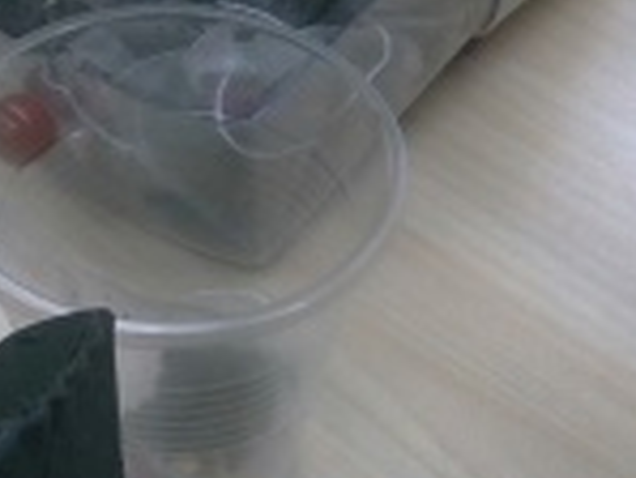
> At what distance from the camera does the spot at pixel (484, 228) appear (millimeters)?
~264 millimeters
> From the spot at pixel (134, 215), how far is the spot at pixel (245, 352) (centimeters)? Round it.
~9 centimeters
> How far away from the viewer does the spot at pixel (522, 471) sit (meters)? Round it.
~0.22 meters
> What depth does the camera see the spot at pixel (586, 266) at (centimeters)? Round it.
~26 centimeters
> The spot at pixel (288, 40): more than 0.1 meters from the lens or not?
Yes
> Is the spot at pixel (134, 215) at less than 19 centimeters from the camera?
No
